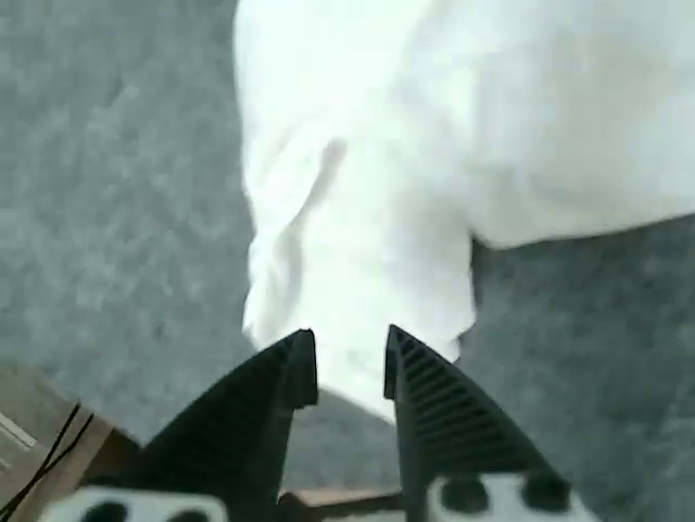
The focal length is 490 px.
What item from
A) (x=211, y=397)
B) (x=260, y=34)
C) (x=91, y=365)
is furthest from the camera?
(x=91, y=365)

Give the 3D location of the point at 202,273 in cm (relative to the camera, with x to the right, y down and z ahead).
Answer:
(-6.3, 0.5, 21.5)

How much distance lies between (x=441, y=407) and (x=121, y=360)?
0.592 ft

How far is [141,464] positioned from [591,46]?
20.0 cm

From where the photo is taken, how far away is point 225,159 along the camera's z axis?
199 millimetres

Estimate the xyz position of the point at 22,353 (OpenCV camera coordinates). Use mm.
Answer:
(-150, 42, 227)

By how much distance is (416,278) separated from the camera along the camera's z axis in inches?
8.46

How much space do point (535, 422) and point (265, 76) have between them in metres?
0.203

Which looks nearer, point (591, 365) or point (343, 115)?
point (343, 115)

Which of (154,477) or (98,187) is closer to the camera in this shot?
(154,477)

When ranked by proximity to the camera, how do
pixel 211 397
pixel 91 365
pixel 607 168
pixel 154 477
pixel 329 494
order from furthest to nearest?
1. pixel 329 494
2. pixel 91 365
3. pixel 607 168
4. pixel 211 397
5. pixel 154 477

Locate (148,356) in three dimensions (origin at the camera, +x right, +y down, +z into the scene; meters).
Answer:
(-0.092, 0.044, 0.229)

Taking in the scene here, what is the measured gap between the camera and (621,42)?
185 mm

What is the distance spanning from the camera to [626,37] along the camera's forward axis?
0.185 meters

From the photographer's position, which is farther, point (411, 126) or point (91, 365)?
point (91, 365)

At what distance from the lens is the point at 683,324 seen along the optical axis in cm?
22.7

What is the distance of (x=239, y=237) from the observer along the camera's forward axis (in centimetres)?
21.0

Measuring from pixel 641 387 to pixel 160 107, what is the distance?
0.251m

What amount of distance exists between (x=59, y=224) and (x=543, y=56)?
206 mm

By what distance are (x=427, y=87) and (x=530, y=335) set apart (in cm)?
12.1

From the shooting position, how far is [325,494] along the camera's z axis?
25.7cm

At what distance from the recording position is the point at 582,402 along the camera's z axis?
9.48 inches

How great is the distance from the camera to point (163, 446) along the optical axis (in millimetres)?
88
